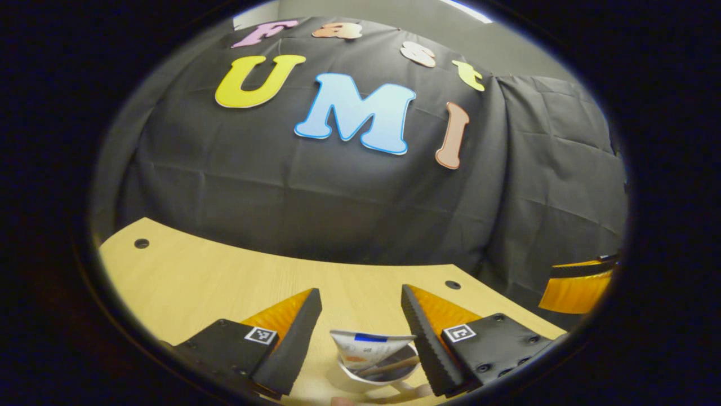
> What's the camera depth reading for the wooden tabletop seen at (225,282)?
0.279 m
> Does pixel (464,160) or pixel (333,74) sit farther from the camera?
pixel (464,160)
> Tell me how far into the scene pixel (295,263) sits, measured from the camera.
0.479 m
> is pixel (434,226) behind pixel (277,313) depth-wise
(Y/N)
Y
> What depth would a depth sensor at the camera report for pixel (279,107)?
0.507 m
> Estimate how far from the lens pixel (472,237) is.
0.817 m
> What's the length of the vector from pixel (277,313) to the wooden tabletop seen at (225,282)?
0.322 m
